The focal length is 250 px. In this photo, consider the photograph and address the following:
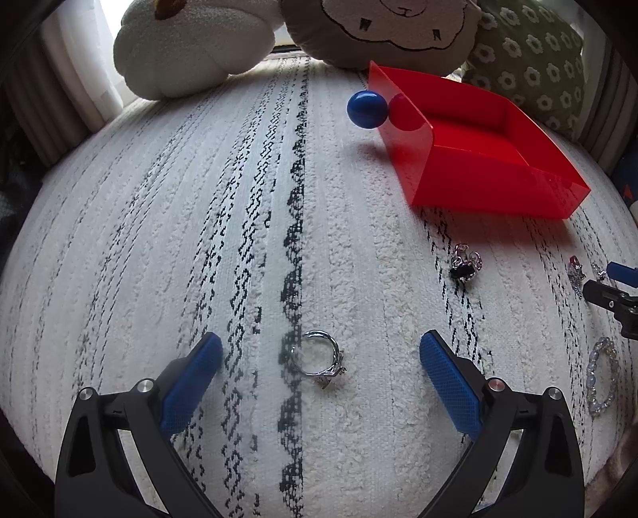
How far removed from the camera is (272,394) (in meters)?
0.10

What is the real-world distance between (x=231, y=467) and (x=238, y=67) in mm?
496

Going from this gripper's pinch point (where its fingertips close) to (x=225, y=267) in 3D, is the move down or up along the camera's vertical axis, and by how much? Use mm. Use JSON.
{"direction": "up", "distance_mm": 33}

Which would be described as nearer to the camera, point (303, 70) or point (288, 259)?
point (288, 259)

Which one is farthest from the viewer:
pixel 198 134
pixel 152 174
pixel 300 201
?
pixel 198 134

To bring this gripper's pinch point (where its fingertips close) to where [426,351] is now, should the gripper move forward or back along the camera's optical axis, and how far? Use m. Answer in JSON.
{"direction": "back", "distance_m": 0.029}

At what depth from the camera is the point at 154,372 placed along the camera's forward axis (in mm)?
106

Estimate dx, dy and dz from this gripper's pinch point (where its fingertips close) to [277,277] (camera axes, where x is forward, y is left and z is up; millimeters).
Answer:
(5, 22, 28)

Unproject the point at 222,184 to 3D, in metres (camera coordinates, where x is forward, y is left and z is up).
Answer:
(0.177, 0.076, 0.064)

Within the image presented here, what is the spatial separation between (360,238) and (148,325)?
142mm

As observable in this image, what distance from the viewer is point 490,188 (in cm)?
13.3

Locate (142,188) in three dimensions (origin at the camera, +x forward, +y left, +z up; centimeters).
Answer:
(18.6, 17.1, 7.4)

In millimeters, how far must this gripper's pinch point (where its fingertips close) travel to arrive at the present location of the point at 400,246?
69

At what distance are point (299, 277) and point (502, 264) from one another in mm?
137

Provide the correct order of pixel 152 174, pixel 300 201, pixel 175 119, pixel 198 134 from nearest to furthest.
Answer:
pixel 300 201
pixel 152 174
pixel 198 134
pixel 175 119

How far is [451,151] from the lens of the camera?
11.2 cm

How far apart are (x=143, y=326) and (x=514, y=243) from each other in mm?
265

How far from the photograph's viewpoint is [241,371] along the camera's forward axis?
4.31 inches

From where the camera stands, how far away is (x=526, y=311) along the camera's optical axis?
4.59 inches

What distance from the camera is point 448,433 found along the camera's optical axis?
0.09 metres

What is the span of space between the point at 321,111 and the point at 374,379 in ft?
0.86

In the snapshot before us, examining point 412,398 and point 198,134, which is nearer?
point 412,398

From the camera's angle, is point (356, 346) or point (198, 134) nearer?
point (356, 346)

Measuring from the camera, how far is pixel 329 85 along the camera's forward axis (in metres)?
0.28

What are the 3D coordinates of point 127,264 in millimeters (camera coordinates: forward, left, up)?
(143, 143, 0)

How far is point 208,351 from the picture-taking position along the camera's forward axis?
9.7cm

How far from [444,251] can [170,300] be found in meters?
0.17
